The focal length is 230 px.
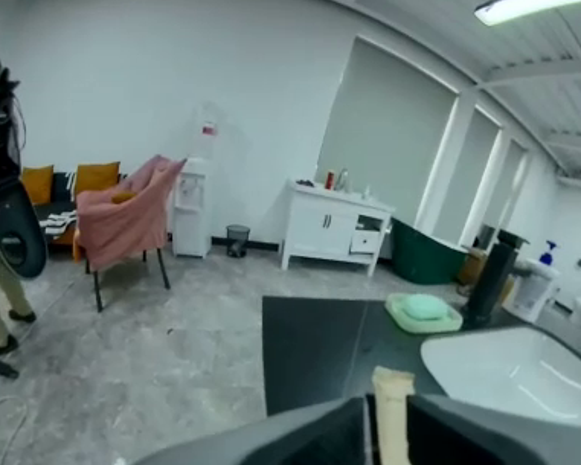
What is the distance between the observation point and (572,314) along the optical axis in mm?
1710

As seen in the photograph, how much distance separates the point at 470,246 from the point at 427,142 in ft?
5.77

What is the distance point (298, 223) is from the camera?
6.903ft

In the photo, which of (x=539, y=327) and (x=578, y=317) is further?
(x=578, y=317)

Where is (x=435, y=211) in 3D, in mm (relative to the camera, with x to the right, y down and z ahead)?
(1845, -360, 2656)

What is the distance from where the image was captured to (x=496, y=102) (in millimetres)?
2306

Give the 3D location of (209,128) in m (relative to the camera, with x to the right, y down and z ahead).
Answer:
(-0.696, -0.860, 2.007)

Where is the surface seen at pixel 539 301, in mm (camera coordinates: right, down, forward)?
(532, 127, 294)

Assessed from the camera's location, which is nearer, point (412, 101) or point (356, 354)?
point (356, 354)

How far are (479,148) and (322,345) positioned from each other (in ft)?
12.38

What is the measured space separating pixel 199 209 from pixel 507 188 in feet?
14.37

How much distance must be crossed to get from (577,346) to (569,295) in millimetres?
4721

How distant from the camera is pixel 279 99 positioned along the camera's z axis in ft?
7.38

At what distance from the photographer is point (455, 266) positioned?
7.748 feet

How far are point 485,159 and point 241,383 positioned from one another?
13.000 feet

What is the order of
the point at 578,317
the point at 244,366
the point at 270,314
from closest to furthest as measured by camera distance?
the point at 270,314, the point at 244,366, the point at 578,317

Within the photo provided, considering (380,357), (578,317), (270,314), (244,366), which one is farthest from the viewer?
(578,317)

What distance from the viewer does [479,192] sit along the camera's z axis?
2.77 meters

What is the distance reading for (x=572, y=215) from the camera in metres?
2.25

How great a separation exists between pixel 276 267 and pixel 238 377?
131.0 centimetres

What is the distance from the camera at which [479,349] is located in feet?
0.79

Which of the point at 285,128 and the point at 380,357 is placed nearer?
the point at 380,357

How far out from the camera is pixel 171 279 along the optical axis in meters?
1.76
